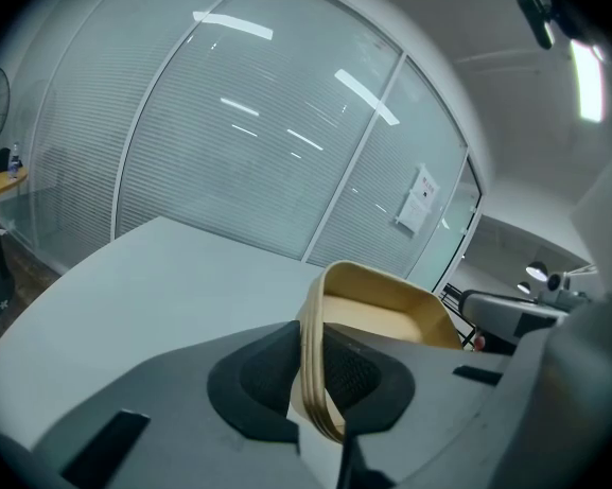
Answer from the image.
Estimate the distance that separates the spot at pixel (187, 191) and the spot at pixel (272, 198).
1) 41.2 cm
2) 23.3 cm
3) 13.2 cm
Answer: 1
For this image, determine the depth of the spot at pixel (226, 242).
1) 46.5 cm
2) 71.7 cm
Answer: 2
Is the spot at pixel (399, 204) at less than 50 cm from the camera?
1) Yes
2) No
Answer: 2
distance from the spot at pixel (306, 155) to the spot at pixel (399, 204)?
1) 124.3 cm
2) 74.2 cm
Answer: 2
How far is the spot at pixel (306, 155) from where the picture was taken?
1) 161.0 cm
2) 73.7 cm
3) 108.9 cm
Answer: 2
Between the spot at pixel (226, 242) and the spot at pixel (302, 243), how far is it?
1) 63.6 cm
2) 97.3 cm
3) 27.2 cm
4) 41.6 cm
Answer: 4
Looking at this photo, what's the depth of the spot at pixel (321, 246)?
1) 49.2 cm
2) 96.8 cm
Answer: 2
